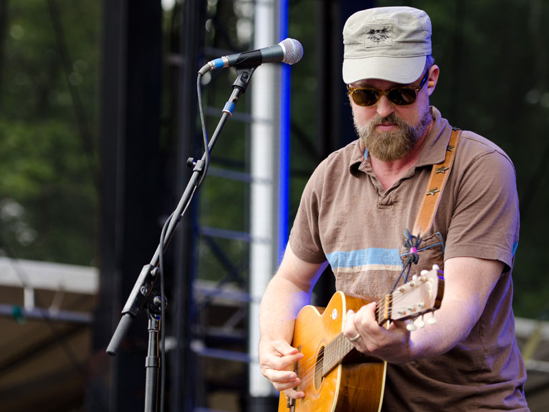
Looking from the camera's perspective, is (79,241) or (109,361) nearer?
(109,361)

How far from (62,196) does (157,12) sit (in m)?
23.1

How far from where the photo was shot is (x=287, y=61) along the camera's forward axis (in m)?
4.85

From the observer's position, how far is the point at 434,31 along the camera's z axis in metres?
24.0

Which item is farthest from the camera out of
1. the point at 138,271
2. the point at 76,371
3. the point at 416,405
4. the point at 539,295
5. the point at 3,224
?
the point at 3,224

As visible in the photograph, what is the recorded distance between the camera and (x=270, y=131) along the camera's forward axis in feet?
33.1

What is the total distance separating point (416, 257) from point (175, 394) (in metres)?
6.05

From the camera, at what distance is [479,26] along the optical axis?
25.6m

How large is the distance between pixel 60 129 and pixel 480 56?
12.5 metres

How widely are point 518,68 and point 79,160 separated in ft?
42.7

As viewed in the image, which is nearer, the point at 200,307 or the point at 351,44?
the point at 351,44

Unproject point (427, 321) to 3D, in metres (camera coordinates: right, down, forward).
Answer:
(0.37, 0.28, 3.58)

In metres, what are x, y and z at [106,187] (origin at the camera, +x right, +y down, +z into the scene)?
(-1.53, -0.17, 13.60)

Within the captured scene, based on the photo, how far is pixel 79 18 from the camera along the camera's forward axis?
3501cm

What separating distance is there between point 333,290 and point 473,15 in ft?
57.6

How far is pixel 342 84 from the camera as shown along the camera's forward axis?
9.55 metres

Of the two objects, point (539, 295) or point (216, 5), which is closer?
point (216, 5)

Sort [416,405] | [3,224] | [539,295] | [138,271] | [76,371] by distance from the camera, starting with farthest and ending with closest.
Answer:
[3,224]
[539,295]
[76,371]
[138,271]
[416,405]

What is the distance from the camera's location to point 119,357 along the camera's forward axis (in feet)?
37.4

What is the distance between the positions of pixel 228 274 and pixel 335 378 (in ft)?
26.2

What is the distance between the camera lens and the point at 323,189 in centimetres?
499

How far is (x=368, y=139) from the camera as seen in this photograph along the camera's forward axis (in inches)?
178

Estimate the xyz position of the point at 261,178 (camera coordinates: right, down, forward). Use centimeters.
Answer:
(-9, -19, 1009)
